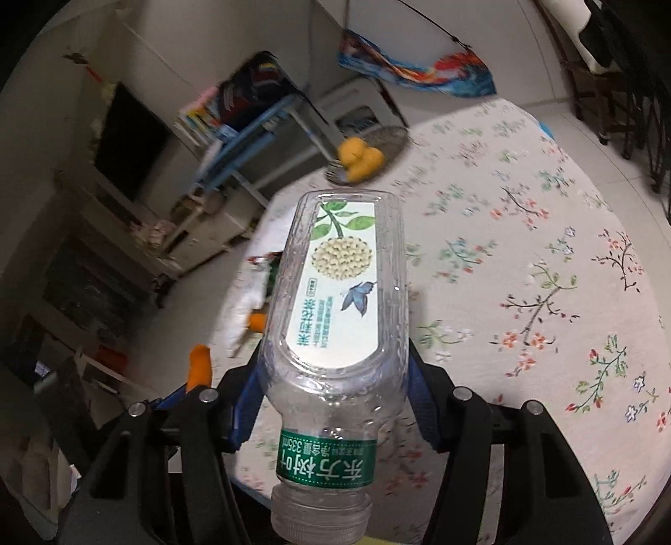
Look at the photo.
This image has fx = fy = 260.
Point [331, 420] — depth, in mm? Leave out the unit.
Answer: 84
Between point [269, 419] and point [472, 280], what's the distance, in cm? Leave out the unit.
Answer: 20.9
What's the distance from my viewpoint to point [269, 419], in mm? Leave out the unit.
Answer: 206
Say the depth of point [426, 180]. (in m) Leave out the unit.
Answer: 0.272
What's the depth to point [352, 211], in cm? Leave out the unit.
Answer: 13.1
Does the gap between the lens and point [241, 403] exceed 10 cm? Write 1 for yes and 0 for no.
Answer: 0
